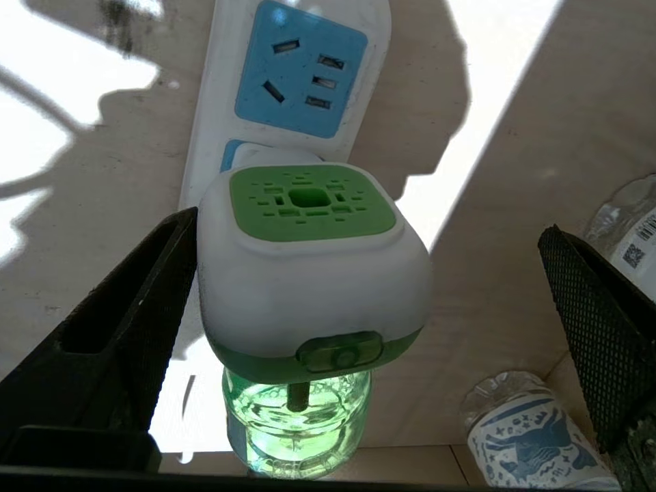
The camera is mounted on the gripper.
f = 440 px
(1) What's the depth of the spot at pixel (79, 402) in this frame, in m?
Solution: approx. 0.067 m
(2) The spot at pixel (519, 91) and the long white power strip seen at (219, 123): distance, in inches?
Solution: approx. 5.1 in
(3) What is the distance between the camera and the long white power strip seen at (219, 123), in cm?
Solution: approx. 16.2 cm
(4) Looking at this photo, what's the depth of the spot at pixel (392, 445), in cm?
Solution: approx. 33.9 cm
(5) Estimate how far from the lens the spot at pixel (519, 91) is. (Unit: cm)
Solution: approx. 19.0 cm
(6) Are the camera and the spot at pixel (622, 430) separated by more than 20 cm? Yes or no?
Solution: no
